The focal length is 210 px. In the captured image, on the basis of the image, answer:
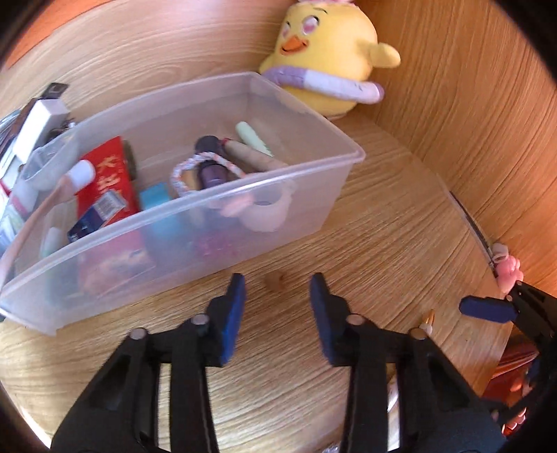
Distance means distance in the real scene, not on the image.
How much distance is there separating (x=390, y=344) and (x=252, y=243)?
9.3 centimetres

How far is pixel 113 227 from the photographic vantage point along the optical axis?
0.06 metres

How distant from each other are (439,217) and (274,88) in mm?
208

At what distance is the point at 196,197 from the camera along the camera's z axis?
0.07m

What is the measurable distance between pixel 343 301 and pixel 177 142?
212 millimetres

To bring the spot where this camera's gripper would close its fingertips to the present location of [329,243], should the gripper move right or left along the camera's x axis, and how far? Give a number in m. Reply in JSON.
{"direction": "right", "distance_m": 0.038}

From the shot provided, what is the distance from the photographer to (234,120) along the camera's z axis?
21.2cm

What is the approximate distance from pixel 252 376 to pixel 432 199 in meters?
0.24

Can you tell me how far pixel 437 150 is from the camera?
0.693ft

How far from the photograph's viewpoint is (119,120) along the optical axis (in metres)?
0.14

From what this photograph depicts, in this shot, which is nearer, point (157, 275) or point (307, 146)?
point (157, 275)

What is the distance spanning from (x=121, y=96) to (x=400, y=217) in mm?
375

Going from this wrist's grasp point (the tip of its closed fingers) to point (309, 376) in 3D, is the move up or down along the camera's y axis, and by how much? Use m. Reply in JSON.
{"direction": "down", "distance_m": 0.053}

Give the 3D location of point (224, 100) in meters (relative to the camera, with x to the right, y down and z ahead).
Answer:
(-0.055, -0.127, 0.187)

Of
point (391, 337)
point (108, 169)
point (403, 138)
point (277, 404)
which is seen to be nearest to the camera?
point (391, 337)

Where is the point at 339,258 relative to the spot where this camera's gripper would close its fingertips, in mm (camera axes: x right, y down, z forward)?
(44, -11, 18)

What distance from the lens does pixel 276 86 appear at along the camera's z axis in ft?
0.49

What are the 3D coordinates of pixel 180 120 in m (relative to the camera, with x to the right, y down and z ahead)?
(-0.097, -0.105, 0.179)

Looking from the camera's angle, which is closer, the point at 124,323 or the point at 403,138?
the point at 124,323

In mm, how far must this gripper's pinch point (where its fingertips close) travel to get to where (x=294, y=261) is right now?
21

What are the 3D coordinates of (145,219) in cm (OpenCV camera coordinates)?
(-4.8, -0.2, 6.7)

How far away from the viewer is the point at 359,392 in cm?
4.3

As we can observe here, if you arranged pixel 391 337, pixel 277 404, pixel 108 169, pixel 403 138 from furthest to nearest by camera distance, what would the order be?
pixel 403 138 → pixel 108 169 → pixel 277 404 → pixel 391 337

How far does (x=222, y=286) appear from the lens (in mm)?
131

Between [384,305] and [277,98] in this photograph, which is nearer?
[384,305]

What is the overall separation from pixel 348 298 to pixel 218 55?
340 mm

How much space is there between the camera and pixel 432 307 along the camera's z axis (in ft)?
0.42
